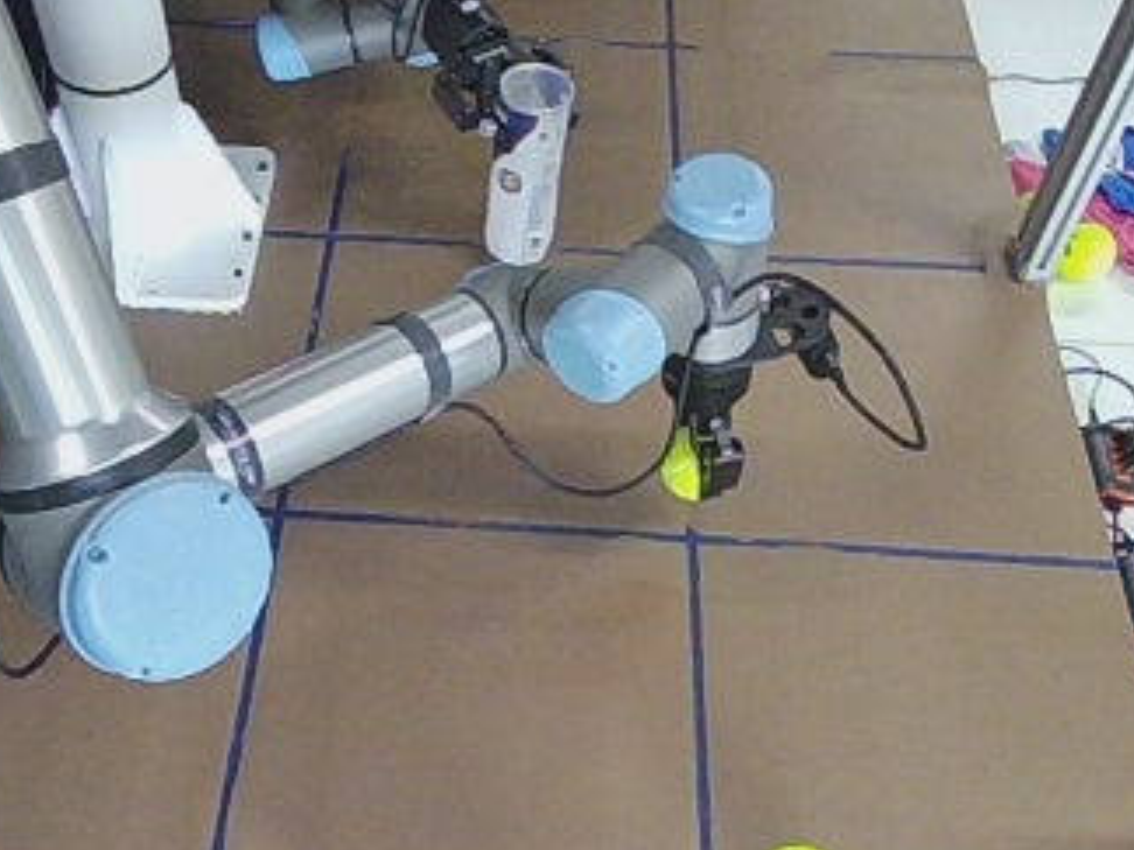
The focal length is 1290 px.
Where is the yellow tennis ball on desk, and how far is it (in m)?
(1090, 253), 1.556 m
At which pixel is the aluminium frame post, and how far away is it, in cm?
(1093, 134), 127.4 cm
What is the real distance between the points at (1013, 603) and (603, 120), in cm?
79.5
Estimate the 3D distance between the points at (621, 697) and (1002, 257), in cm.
73.0
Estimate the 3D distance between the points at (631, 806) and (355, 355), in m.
0.448
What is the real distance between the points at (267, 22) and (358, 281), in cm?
31.3
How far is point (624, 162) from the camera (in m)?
1.568
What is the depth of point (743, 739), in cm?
111.8
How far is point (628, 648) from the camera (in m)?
1.170
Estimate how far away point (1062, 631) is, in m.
1.182
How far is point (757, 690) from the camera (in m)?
1.145
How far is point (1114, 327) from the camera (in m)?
1.555
